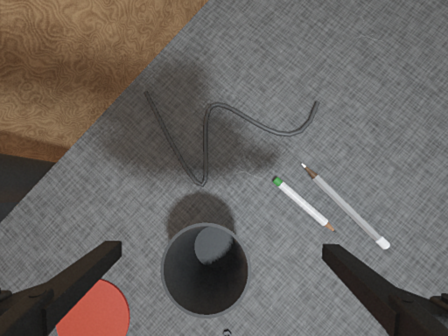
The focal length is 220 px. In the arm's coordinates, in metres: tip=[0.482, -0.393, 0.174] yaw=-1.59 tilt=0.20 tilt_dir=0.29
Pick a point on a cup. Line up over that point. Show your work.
Cup: at (206, 270)
Where the gripper would land: (230, 215)
Error right in the image ≈ -0.030 m
Error up in the image ≈ -0.067 m
Image right, in the arm's axes = (cos(yaw), sin(yaw)) = (cos(-1.59), sin(-1.59)) = (-0.019, -1.000)
Image up, in the arm's axes = (-sin(yaw), cos(yaw)) = (1.000, -0.019)
Move = error right × image right + error up × image up = -0.030 × (-0.019, -1.000) + (-0.067) × (1.000, -0.019) = (-0.066, 0.031) m
New position = tip + move = (0.482, -0.393) + (-0.066, 0.031) = (0.416, -0.362) m
Distance to move = √((-0.066)² + 0.031²) = 0.073 m
Already lined up (within 0.02 m)? 0.073 ≥ 0.02, so no
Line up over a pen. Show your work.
Pen: at (303, 203)
Where the gripper would land: (230, 215)
Error right in the image ≈ 0.093 m
Error up in the image ≈ 0.019 m
Image right, in the arm's axes = (cos(yaw), sin(yaw)) = (cos(-1.59), sin(-1.59)) = (-0.019, -1.000)
Image up, in the arm's axes = (-sin(yaw), cos(yaw)) = (1.000, -0.019)
Move = error right × image right + error up × image up = 0.093 × (-0.019, -1.000) + 0.019 × (1.000, -0.019) = (0.017, -0.093) m
New position = tip + move = (0.482, -0.393) + (0.017, -0.093) = (0.499, -0.486) m
Distance to move = √(0.017² + (-0.093)²) = 0.095 m
Already lined up (within 0.02 m)? 0.095 ≥ 0.02, so no
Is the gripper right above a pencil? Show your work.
Pencil: at (348, 209)
Where the gripper would land: (230, 215)
Error right in the image ≈ 0.150 m
Error up in the image ≈ 0.013 m
Image right, in the arm's axes = (cos(yaw), sin(yaw)) = (cos(-1.59), sin(-1.59)) = (-0.019, -1.000)
Image up, in the arm's axes = (-sin(yaw), cos(yaw)) = (1.000, -0.019)
Move = error right × image right + error up × image up = 0.150 × (-0.019, -1.000) + 0.013 × (1.000, -0.019) = (0.010, -0.150) m
New position = tip + move = (0.482, -0.393) + (0.010, -0.150) = (0.492, -0.543) m
Distance to move = √(0.010² + (-0.150)²) = 0.150 m
Lined up (within 0.02 m)? 0.150 ≥ 0.02, so no
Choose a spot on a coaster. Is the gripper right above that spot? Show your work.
Coaster: at (98, 313)
Where the gripper would land: (230, 215)
Error right in the image ≈ -0.172 m
Error up in the image ≈ -0.130 m
Image right, in the arm's axes = (cos(yaw), sin(yaw)) = (cos(-1.59), sin(-1.59)) = (-0.019, -1.000)
Image up, in the arm's axes = (-sin(yaw), cos(yaw)) = (1.000, -0.019)
Move = error right × image right + error up × image up = -0.172 × (-0.019, -1.000) + (-0.130) × (1.000, -0.019) = (-0.127, 0.174) m
New position = tip + move = (0.482, -0.393) + (-0.127, 0.174) = (0.355, -0.219) m
Distance to move = √((-0.127)² + 0.174²) = 0.215 m
Lined up (within 0.02 m)? 0.215 ≥ 0.02, so no
